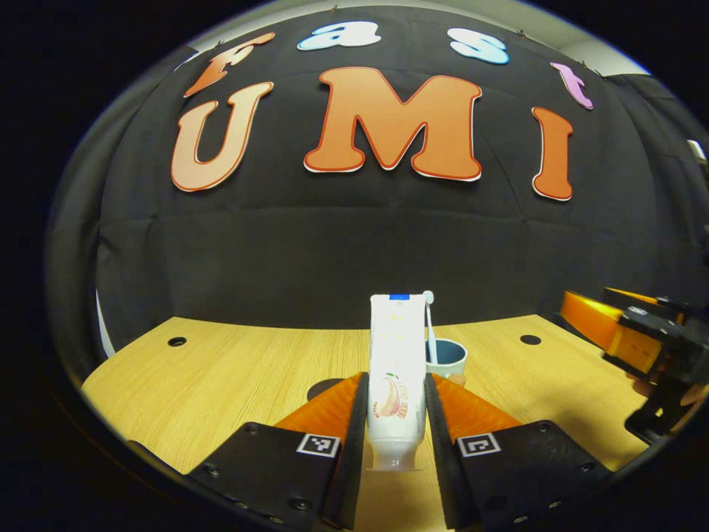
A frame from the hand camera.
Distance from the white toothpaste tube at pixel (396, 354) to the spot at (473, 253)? 0.458 m
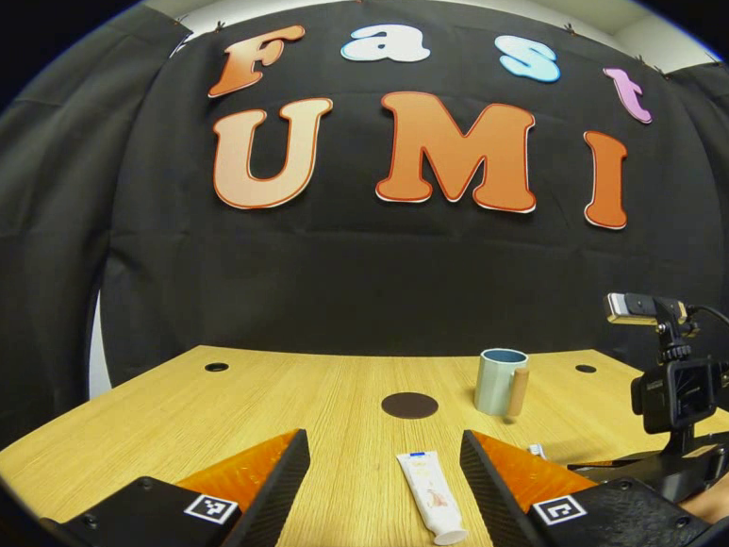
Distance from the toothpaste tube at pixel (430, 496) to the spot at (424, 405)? 0.239 m
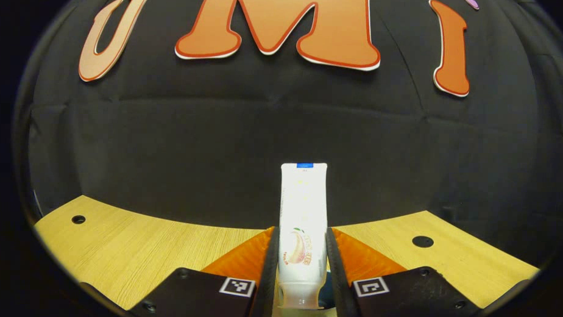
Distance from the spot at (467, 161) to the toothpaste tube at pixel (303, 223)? 0.629 m
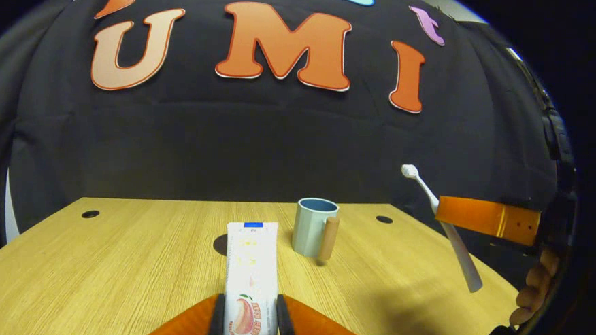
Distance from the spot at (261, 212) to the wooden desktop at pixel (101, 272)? 0.427 m
